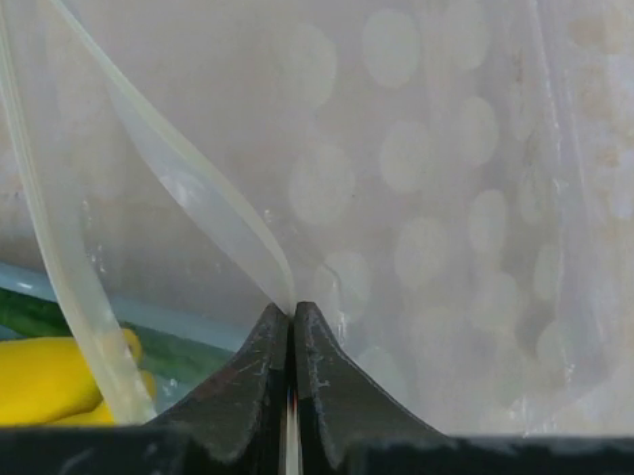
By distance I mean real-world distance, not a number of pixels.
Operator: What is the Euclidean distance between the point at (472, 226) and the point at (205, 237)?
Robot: 152 millimeters.
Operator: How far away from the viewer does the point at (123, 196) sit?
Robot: 330 millimeters.
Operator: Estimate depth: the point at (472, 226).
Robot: 334 millimeters.
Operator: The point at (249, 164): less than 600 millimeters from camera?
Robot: Yes.
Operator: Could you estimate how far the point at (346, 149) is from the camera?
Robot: 342 millimeters.
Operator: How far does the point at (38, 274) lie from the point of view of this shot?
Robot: 326 millimeters.
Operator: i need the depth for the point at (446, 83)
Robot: 337 millimeters.
